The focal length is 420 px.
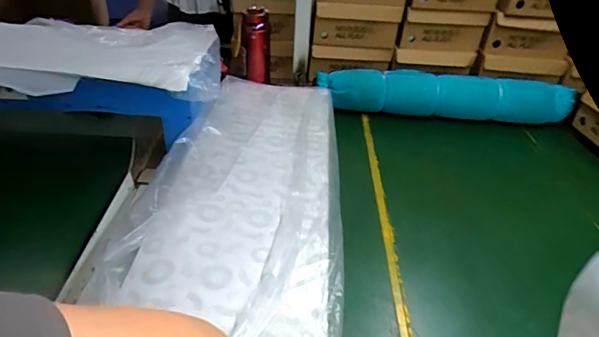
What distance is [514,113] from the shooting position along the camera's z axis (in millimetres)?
1219

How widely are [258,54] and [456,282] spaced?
77.2cm

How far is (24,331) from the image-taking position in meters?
0.197

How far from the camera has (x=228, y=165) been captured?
2.801 feet

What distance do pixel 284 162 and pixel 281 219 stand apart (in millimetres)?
170

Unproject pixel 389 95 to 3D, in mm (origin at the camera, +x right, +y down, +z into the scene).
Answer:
(257, -208, 1191)

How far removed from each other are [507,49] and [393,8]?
386mm

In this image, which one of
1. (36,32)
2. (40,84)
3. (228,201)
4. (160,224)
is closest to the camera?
(160,224)

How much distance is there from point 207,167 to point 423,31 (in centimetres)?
79.1

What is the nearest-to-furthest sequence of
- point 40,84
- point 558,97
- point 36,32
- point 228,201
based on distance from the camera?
1. point 228,201
2. point 40,84
3. point 36,32
4. point 558,97

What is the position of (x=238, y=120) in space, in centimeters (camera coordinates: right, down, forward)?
(-15.0, -11.8, 101.9)

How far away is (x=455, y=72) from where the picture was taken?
4.121 ft

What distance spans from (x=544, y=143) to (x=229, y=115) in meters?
0.874

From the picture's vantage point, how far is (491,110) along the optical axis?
1.221 meters

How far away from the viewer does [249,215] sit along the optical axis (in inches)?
29.52

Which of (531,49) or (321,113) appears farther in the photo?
(531,49)

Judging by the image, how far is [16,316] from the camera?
0.198m

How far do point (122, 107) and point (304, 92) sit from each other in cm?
47.2

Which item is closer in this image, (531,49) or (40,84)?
(40,84)

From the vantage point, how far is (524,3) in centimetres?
118.3

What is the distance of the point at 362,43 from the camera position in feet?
4.058

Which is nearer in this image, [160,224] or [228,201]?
[160,224]

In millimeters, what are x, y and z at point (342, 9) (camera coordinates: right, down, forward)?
(122, -447, 1175)
